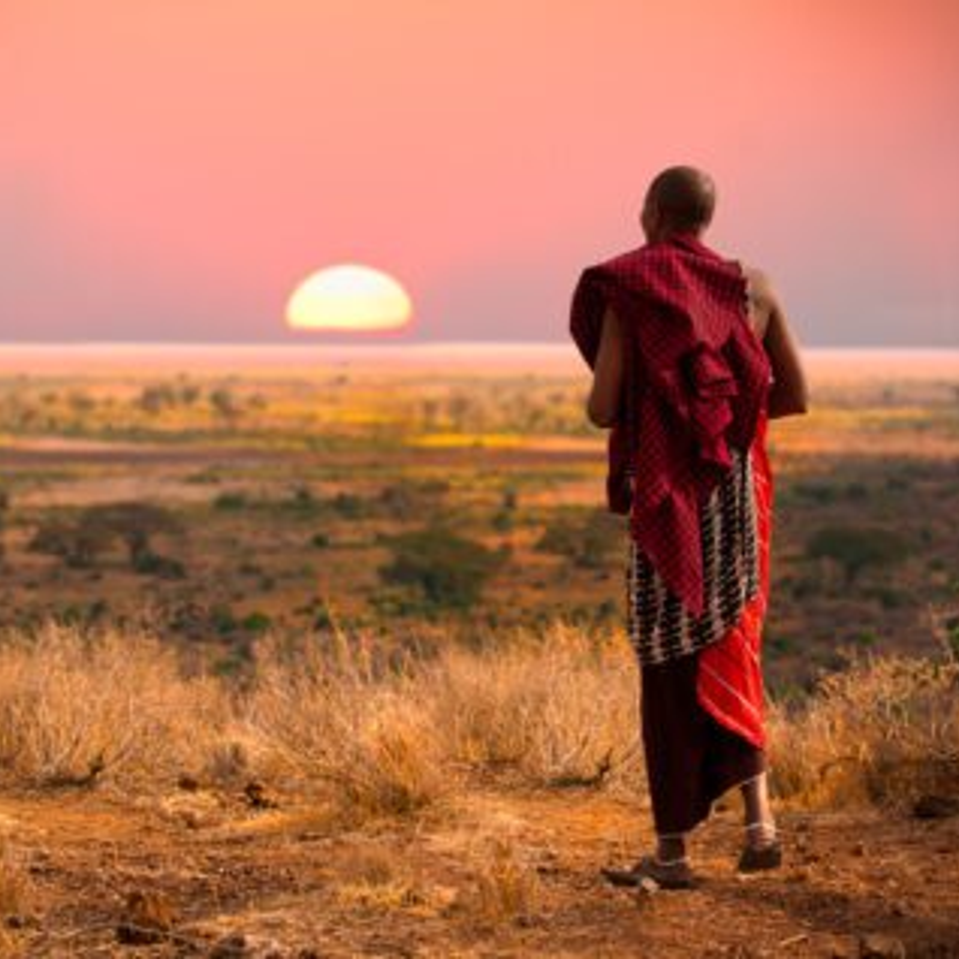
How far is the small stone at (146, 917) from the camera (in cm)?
571.1
